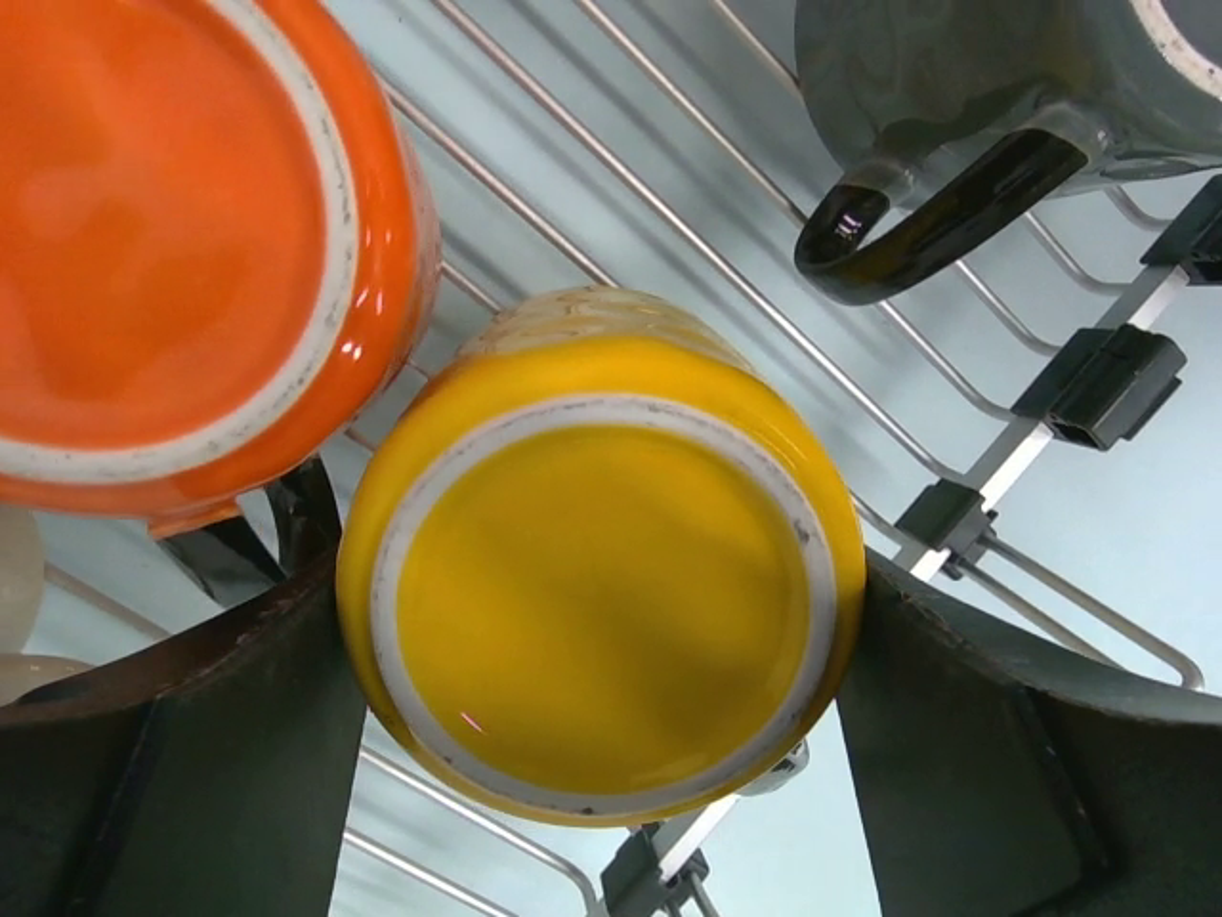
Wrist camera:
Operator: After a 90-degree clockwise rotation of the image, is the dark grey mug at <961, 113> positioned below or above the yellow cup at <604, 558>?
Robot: Below.
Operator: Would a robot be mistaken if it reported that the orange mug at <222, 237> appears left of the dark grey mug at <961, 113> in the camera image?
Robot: No.
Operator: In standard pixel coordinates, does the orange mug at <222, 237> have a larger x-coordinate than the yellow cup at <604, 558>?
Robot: No.
